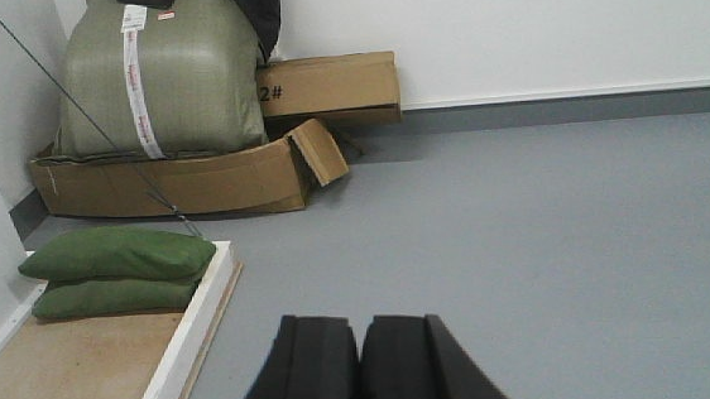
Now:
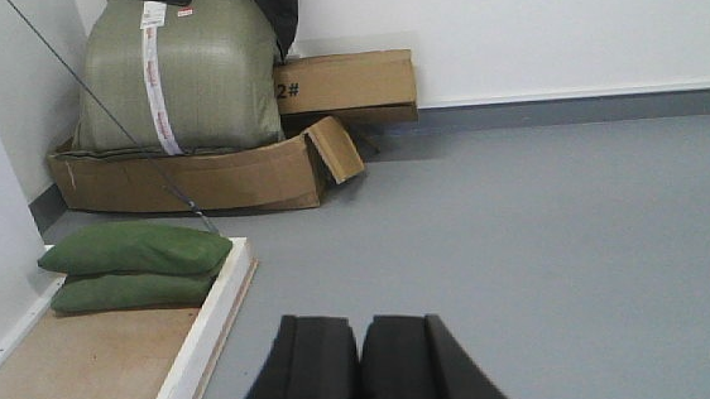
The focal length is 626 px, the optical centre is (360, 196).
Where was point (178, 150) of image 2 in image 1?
[160, 154]
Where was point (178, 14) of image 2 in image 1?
[159, 17]
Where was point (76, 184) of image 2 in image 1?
[57, 190]
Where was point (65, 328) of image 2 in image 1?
[47, 335]
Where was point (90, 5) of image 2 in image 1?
[70, 9]
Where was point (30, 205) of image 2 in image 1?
[11, 211]
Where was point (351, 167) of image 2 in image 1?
[336, 169]
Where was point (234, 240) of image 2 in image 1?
[218, 244]
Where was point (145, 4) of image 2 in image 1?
[126, 7]
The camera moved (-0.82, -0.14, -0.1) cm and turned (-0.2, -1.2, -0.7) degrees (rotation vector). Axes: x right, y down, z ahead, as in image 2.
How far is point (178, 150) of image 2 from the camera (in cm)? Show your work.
Match in image 1: (160, 154)
Lens distortion: small
Without the rotation = (160, 154) rotated by (0.2, 1.2, 0.7) degrees = (175, 150)
Shift in x = 175 - 178 = -3 px, too small to triangulate
Depth by eye: about 192.2 cm
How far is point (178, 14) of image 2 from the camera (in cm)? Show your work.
Match in image 1: (159, 17)
Lens distortion: small
Without the rotation = (159, 17) rotated by (0.2, 1.2, 0.7) degrees = (175, 13)
Shift in x = 175 - 178 = -3 px, too small to triangulate
Depth by eye: about 193.3 cm
